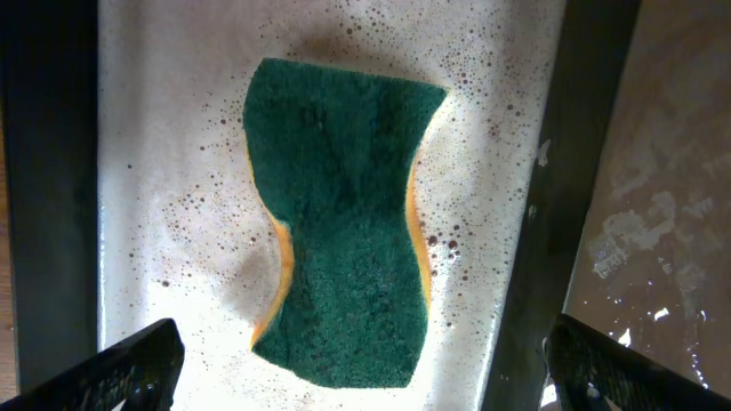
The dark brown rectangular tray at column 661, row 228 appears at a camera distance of 0.164m.
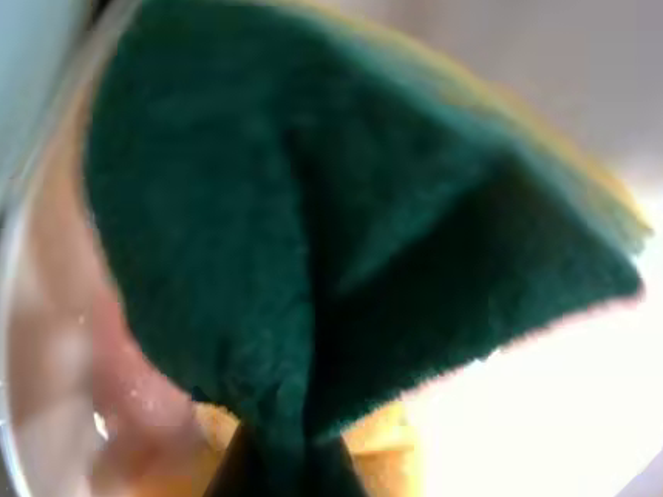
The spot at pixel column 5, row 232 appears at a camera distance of 0.079m.
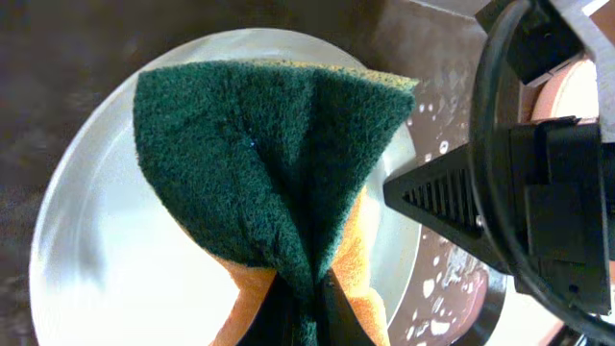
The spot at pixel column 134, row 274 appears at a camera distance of 0.126m.
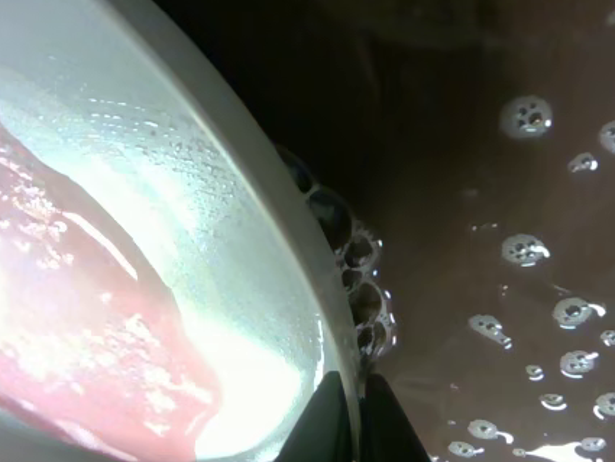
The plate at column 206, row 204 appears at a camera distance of 0.094m.
